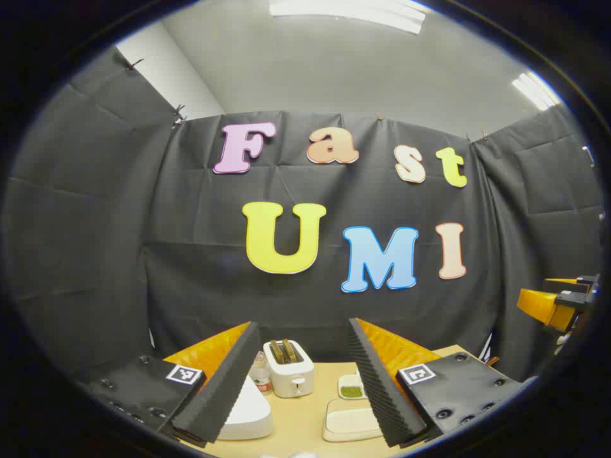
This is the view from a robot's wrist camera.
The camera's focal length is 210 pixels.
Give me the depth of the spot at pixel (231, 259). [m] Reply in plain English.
Looking through the camera, the spot at pixel (231, 259) is about 0.834 m away.

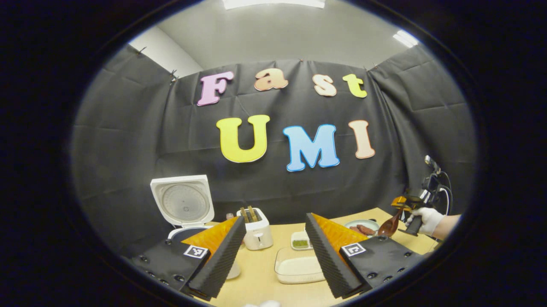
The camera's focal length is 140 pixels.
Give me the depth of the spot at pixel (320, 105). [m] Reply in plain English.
Looking through the camera, the spot at pixel (320, 105) is about 0.871 m away.

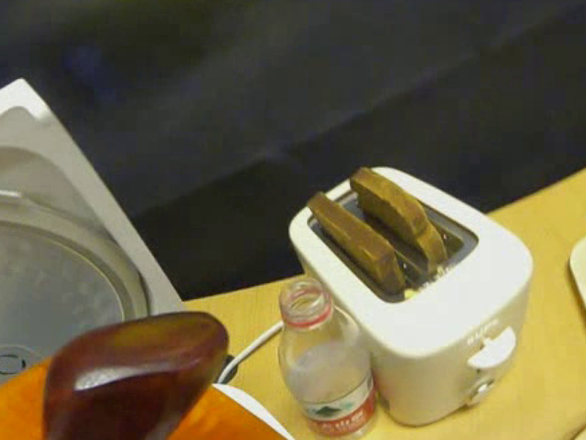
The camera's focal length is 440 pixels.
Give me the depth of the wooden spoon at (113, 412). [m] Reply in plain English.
Looking through the camera, the wooden spoon at (113, 412) is about 0.064 m away.

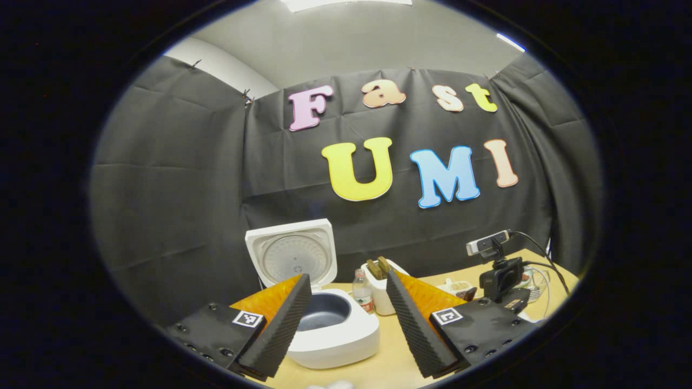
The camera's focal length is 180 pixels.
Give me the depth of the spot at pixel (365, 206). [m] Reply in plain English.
Looking through the camera, the spot at pixel (365, 206) is about 0.828 m away.

